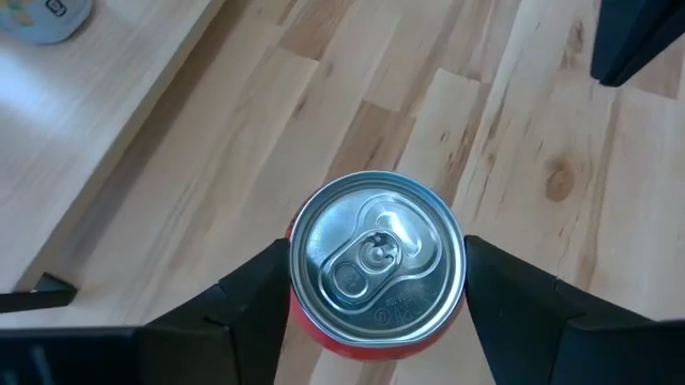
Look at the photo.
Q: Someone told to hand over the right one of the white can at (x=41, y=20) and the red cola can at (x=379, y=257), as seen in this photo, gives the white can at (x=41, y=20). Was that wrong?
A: yes
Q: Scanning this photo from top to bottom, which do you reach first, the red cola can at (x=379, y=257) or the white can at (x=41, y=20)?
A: the white can
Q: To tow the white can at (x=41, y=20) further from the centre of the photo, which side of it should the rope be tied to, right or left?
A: left
